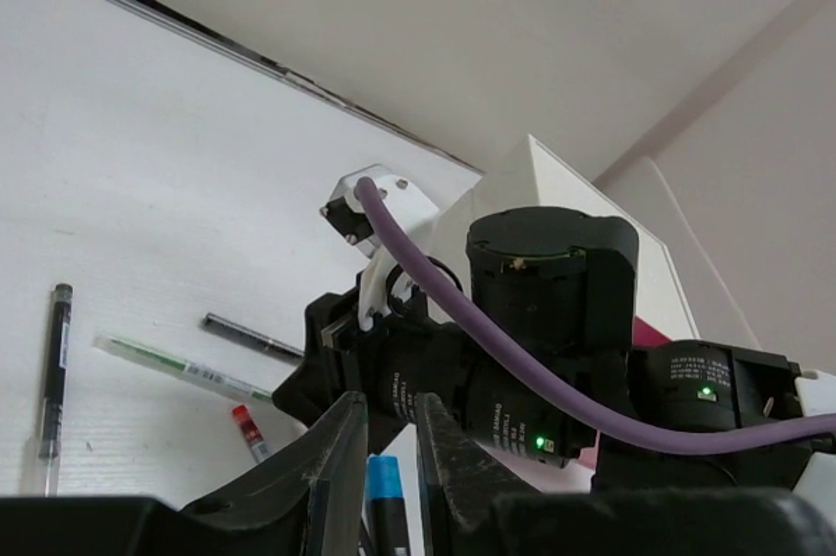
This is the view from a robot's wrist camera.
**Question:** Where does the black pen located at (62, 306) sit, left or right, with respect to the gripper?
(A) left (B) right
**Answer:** (A) left

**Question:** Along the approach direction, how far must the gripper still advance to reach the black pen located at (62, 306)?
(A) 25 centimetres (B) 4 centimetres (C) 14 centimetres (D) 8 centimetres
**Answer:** (C) 14 centimetres

